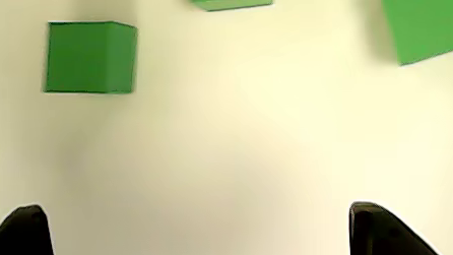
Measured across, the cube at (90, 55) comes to two centimetres.
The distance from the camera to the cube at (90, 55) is seventeen centimetres.
